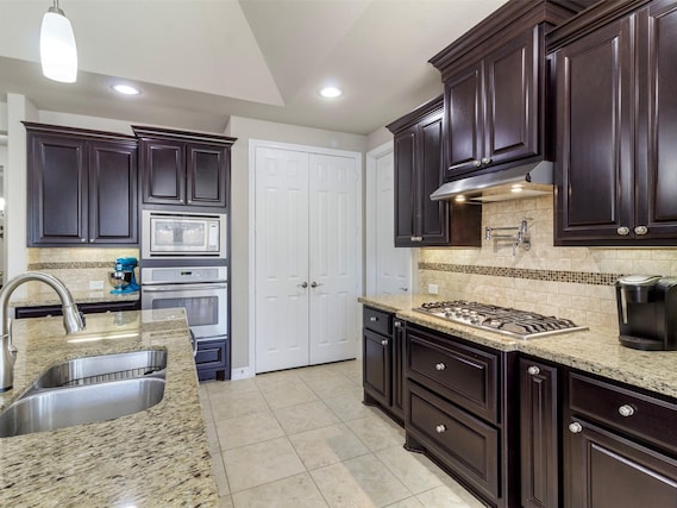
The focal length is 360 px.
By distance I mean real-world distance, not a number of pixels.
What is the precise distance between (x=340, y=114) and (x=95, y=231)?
8.68ft

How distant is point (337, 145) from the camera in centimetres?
428

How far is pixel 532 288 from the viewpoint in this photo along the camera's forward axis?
94.2 inches

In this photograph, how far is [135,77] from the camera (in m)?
2.88

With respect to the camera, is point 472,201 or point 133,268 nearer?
point 472,201

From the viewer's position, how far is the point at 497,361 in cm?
177

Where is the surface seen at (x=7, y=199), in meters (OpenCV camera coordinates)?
(-2.91, -0.48, 3.23)

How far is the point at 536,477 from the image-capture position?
1646mm

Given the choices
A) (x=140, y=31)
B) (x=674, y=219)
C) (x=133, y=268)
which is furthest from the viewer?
(x=133, y=268)

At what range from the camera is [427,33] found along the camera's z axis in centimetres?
230

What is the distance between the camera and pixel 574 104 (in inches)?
69.4

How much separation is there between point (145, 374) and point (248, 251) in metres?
2.47

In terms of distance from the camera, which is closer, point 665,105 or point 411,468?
point 665,105

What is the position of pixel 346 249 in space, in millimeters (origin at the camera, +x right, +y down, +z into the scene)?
(102, -58, 4323)

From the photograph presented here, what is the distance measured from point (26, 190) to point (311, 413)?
3.19 m

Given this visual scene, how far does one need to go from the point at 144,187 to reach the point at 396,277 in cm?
268

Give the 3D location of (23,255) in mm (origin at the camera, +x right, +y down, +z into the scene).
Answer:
(-2826, 10, 3284)

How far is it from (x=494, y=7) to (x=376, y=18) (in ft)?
2.20

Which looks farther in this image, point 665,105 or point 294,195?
point 294,195

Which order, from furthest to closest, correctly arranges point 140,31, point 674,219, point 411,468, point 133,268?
point 133,268, point 140,31, point 411,468, point 674,219

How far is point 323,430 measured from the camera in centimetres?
275

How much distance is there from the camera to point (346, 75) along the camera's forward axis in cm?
287

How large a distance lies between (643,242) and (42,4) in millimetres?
3945
